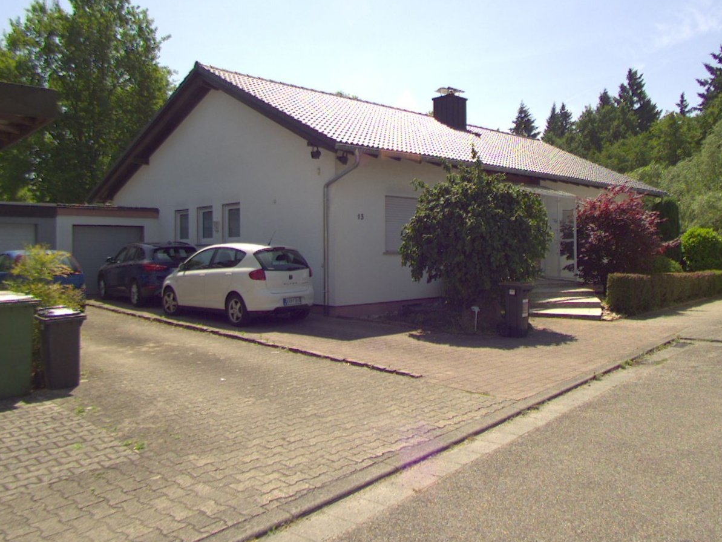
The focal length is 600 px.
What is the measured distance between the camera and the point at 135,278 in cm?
1551

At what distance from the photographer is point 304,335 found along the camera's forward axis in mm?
10451

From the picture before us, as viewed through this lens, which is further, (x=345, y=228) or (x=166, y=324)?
(x=345, y=228)

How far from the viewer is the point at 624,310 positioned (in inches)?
545

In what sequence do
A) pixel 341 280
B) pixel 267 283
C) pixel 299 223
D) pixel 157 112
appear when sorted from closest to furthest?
pixel 267 283
pixel 341 280
pixel 299 223
pixel 157 112

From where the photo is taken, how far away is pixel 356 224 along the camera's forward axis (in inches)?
529

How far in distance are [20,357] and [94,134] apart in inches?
1204

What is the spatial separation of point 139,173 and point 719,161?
5106 centimetres

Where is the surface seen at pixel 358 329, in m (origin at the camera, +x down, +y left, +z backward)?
(1.04, 0.05, -11.28)

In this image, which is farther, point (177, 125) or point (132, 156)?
point (132, 156)

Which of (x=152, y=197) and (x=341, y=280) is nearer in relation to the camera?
(x=341, y=280)

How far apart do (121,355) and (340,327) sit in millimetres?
4010

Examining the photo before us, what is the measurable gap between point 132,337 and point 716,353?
30.9ft

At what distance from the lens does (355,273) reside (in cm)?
1346

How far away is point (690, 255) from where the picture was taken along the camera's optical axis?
23893 mm

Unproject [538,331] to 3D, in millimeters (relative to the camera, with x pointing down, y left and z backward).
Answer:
(1052, -3219, -10910)

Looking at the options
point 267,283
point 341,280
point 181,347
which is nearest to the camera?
point 181,347

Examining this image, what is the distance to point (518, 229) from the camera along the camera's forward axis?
1069 centimetres

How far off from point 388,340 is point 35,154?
27263 millimetres

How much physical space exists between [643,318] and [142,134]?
1521cm

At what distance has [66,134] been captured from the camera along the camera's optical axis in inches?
1396

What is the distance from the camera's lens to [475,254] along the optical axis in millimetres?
10480

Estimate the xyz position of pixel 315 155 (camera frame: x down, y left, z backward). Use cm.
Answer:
(-240, 100, -1287)
